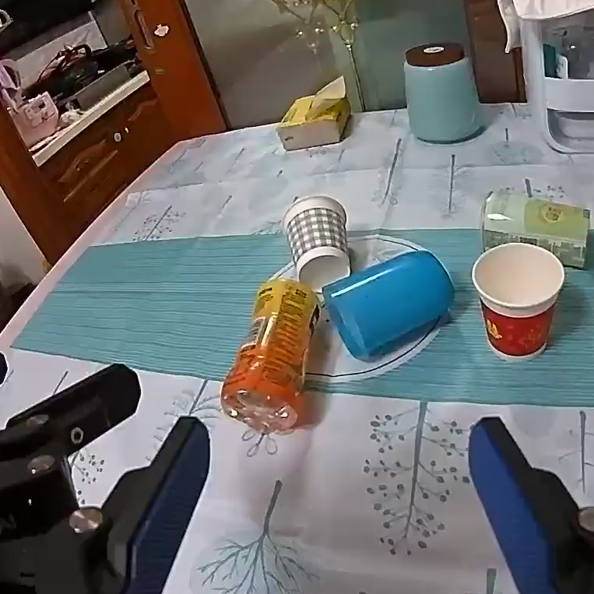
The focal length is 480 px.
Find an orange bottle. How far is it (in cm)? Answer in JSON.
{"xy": [261, 393], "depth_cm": 34.3}
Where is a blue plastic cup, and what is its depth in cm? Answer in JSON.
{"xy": [382, 305], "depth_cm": 38.9}
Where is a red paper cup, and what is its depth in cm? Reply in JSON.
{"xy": [516, 280], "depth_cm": 35.1}
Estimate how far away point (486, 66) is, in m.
0.756
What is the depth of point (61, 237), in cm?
137.7
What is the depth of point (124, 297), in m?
0.580
